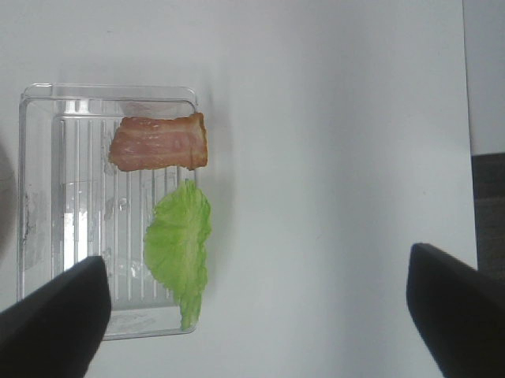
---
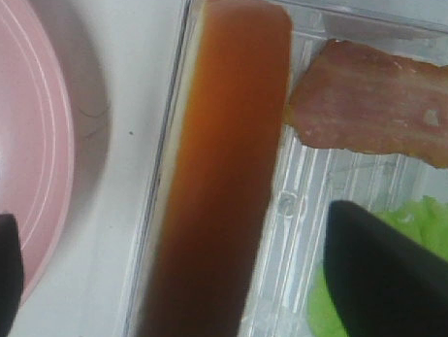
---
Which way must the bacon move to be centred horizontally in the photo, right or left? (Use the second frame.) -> Left.
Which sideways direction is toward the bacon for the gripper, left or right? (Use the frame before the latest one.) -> Left.
